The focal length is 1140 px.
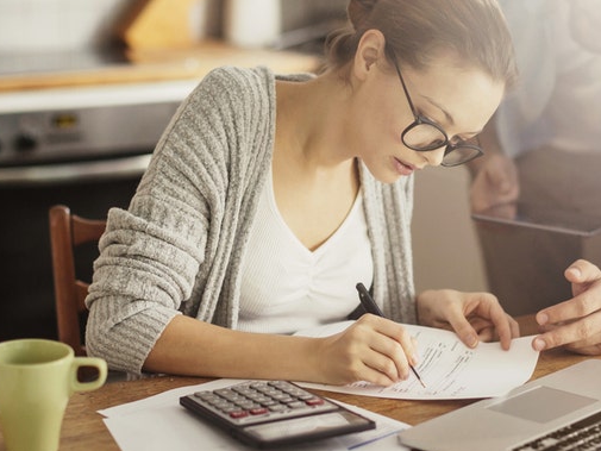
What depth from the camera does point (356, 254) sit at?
5.65 ft

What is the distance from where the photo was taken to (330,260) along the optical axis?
169 centimetres

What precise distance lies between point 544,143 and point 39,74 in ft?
4.44

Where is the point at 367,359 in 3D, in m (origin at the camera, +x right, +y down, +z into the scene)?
(0.08, 0.15, 1.31)

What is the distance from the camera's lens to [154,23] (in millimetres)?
3477

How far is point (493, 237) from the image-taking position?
2385 mm

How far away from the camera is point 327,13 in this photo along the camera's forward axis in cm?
381

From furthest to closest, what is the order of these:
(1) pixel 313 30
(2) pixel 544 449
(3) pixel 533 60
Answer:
(1) pixel 313 30
(3) pixel 533 60
(2) pixel 544 449

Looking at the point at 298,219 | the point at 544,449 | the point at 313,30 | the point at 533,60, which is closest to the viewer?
the point at 544,449

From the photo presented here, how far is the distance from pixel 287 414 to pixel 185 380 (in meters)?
0.22

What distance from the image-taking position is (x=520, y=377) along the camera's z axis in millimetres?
1367

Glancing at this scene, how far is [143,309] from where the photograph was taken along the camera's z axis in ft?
4.64

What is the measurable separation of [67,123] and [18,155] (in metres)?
0.15

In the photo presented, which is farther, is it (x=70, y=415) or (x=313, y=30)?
(x=313, y=30)

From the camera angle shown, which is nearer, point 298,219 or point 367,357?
point 367,357

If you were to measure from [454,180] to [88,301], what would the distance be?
1.73m

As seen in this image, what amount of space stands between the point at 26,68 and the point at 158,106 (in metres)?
0.36

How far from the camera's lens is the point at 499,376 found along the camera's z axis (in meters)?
1.37

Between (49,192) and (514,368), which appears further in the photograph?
(49,192)

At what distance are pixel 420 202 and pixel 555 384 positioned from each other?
1871mm

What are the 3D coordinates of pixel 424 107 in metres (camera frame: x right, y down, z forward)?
(0.16, -0.15, 1.47)

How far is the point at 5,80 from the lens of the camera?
2.89m

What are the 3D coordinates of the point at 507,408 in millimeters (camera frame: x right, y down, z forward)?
(227, 201, 1243)
